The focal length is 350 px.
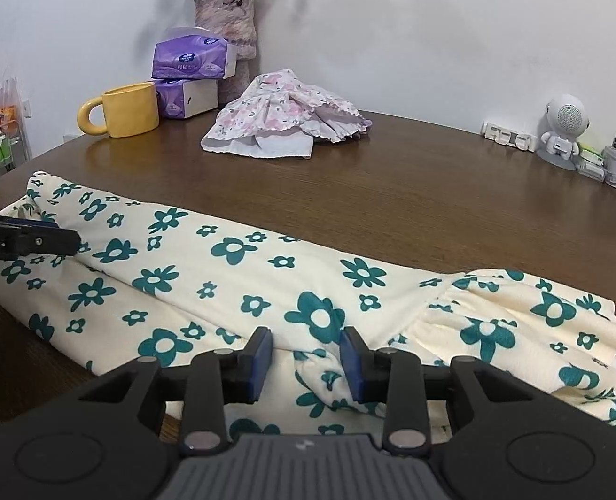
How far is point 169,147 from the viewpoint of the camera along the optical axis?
44.4 cm

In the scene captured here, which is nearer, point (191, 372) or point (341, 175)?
point (191, 372)

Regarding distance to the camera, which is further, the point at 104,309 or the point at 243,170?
the point at 243,170

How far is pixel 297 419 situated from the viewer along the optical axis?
12.4cm

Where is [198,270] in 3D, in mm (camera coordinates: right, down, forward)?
(-67, 13, 210)

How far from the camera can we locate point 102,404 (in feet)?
0.193

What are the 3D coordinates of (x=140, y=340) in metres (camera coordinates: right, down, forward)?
(-0.088, 0.047, 0.166)

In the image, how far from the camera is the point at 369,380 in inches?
3.73

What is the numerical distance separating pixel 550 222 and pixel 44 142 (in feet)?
5.958

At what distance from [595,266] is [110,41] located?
49.32 inches

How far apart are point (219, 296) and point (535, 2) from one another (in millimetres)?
706

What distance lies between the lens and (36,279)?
19.3 centimetres

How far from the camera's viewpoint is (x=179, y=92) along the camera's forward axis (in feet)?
1.754

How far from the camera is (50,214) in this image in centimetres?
26.6

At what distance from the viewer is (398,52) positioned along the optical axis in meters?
0.589

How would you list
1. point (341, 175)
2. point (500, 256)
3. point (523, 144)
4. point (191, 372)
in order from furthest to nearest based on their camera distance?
1. point (523, 144)
2. point (341, 175)
3. point (500, 256)
4. point (191, 372)

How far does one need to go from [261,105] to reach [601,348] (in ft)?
1.538

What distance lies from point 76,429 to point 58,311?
16.5 cm

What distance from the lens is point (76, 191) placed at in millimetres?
290

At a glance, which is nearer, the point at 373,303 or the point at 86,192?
the point at 373,303

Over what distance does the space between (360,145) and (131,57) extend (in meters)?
0.814

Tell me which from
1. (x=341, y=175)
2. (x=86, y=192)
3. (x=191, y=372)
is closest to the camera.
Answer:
(x=191, y=372)

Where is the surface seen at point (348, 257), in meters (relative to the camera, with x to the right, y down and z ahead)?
(0.026, 0.004, 0.219)
